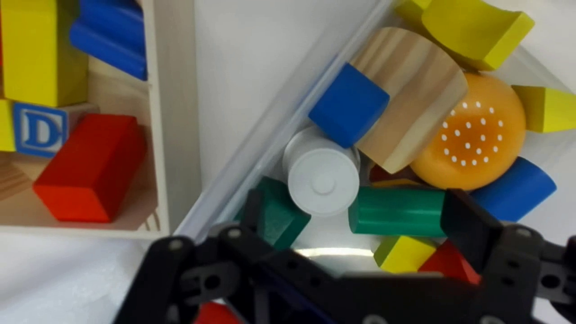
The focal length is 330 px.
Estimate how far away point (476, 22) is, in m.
0.174
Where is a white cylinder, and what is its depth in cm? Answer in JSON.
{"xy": [321, 165], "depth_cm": 17.4}
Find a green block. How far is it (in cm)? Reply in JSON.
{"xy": [390, 210], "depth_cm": 19.8}
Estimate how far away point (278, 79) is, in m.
0.211
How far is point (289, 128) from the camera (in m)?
0.210
